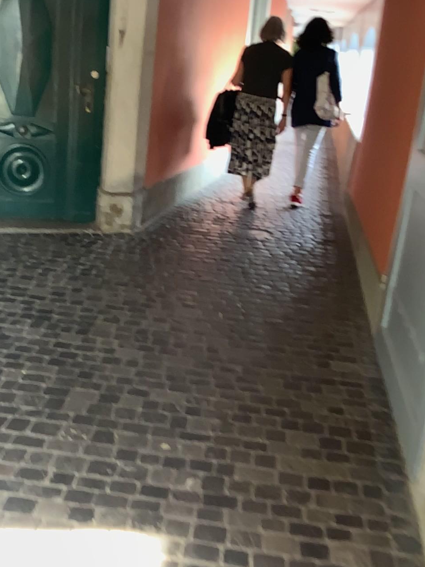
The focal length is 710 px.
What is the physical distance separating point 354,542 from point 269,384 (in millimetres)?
1074

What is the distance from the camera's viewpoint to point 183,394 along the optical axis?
3077 millimetres

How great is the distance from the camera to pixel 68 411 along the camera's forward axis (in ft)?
9.30

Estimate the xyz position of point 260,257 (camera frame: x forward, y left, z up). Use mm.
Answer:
(4952, -332, 182)

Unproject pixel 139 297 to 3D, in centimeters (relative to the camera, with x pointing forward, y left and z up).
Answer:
(409, 42, -8)

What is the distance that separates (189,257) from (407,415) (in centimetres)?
237

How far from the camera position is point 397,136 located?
4.78 m

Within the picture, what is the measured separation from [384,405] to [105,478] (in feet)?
4.34

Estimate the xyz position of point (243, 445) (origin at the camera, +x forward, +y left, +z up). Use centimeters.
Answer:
(273, -12, -62)

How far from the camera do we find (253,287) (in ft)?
14.4

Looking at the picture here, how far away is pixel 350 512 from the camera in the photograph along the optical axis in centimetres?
238

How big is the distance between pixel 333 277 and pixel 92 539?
2.93 metres

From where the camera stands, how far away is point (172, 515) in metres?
2.27

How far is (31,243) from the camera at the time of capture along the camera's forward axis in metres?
4.88

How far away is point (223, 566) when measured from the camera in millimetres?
2083

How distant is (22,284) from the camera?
413 cm
